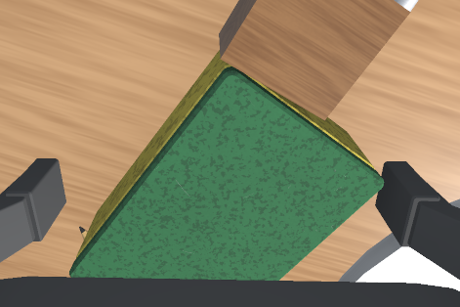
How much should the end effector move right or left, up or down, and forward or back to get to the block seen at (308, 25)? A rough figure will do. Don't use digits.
Right: one inch / up: two inches / back: zero inches

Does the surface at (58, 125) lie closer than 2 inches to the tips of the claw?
No

